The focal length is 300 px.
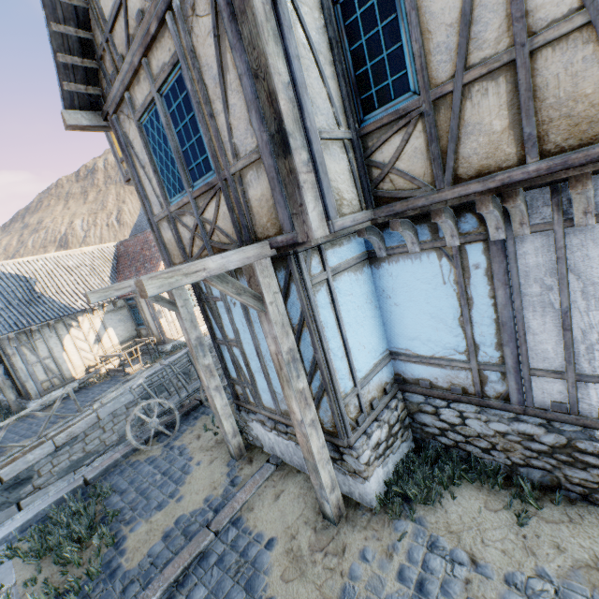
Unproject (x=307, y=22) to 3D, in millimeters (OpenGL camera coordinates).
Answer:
(84, 2904, -3145)

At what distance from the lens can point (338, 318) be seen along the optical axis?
422 cm

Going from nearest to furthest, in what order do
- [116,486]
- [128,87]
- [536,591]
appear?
[536,591], [128,87], [116,486]

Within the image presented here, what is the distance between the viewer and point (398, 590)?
340cm

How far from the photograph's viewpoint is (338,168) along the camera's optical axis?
11.2 feet

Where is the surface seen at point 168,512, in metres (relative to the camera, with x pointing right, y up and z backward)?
(-2.37, -3.84, -5.40)

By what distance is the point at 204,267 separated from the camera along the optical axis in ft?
9.89

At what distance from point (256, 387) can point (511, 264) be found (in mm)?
4420

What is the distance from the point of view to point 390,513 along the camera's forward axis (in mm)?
4172

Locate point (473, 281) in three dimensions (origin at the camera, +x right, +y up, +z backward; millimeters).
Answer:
(2260, 238, -3898)

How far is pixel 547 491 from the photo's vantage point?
3.96 m

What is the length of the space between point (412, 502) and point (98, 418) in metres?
11.0

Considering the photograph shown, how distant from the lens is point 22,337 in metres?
12.6

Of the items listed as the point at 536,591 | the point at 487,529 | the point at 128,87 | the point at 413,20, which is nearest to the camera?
the point at 413,20

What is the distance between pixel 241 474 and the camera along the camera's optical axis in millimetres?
5812

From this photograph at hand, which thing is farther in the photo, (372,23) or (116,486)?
(116,486)

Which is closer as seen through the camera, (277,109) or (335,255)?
(277,109)

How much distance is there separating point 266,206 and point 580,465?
487 cm

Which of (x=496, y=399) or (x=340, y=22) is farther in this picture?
(x=496, y=399)

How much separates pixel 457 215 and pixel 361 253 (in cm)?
143

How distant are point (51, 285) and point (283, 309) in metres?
15.9

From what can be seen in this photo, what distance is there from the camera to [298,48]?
9.95 feet

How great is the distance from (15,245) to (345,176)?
108 m
